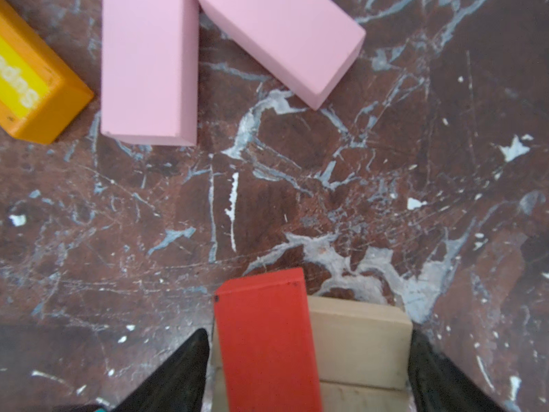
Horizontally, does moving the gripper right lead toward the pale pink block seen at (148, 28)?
no
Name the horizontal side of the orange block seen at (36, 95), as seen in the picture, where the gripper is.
right
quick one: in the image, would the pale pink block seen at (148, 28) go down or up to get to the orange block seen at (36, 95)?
down
